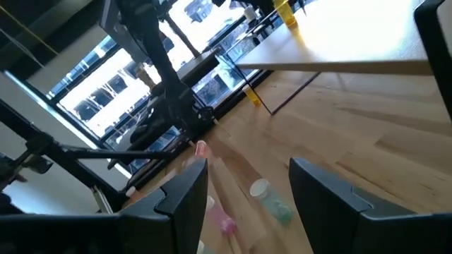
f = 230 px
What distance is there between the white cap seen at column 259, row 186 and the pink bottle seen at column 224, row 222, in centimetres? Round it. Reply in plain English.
Best guess: 12 cm.
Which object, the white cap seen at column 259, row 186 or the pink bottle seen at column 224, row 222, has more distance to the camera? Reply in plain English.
The pink bottle, it's more distant.
